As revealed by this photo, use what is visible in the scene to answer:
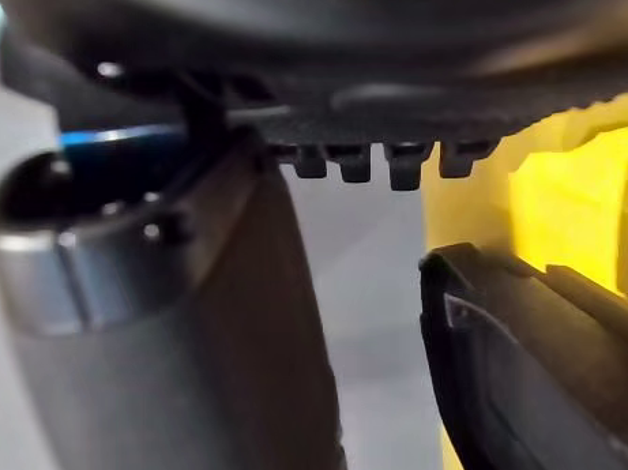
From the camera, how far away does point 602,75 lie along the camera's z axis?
0.06m

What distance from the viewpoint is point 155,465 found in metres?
0.06

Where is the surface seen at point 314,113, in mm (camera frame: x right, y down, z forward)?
(0, -20, 67)

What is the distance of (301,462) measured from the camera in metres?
0.08

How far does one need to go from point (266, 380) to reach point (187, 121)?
0.139ft

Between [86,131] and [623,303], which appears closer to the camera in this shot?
[86,131]

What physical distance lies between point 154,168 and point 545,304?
0.09 m

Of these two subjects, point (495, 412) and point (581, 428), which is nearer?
point (581, 428)

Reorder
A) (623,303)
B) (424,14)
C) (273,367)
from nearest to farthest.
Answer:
(424,14), (273,367), (623,303)

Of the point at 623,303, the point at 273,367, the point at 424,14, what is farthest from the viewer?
the point at 623,303

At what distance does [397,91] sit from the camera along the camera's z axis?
0.06 metres

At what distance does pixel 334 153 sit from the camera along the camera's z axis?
10.9 centimetres

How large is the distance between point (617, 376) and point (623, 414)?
12 mm

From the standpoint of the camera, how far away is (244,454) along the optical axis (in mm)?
65

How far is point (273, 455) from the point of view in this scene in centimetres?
7.0

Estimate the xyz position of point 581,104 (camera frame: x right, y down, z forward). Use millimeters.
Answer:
(45, -22, 65)

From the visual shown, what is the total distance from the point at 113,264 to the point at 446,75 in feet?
0.16

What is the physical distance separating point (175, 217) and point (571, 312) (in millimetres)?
92

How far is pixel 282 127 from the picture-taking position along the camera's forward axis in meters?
0.07

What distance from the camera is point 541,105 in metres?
0.06

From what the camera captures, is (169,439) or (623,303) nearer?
(169,439)

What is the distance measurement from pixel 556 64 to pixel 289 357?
2.51 inches

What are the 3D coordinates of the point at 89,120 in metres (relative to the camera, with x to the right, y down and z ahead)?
(-0.034, -0.017, 0.064)
